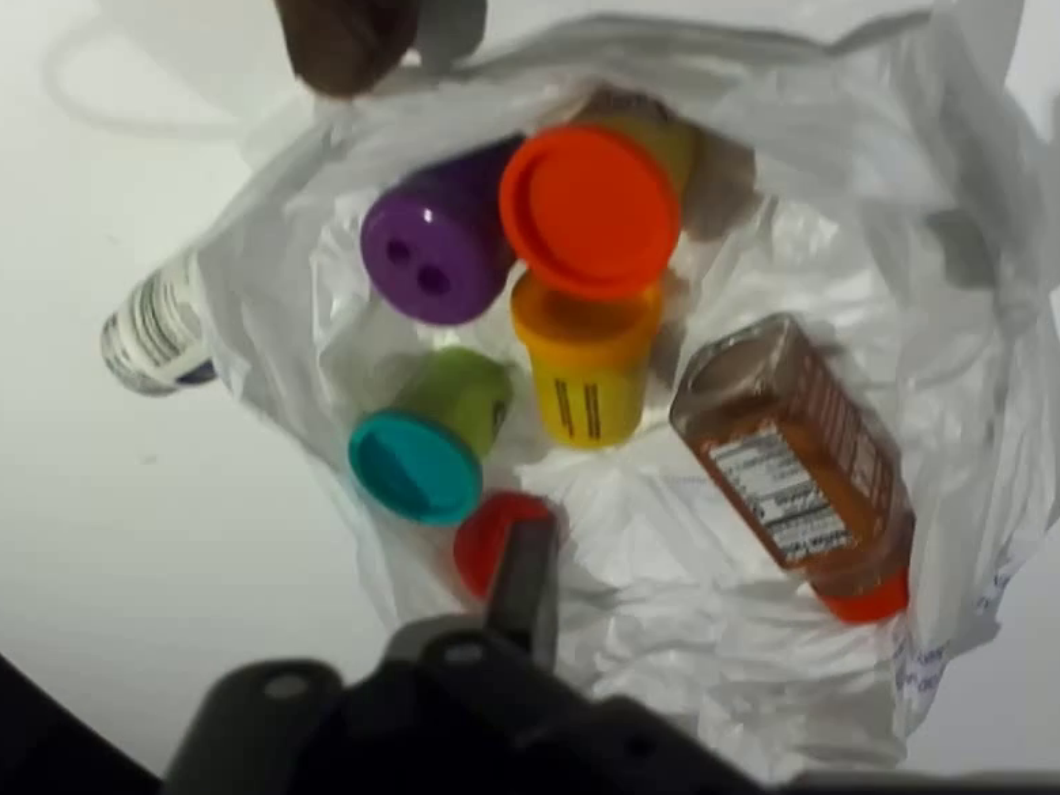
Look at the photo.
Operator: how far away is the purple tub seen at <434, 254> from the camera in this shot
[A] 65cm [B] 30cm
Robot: [B]
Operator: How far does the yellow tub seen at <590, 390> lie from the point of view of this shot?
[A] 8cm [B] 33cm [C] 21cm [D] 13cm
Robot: [B]
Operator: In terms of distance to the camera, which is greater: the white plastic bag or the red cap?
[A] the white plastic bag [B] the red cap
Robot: [B]
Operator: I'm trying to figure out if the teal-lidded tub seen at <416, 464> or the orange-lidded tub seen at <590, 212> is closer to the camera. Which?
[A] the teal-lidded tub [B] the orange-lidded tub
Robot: [B]
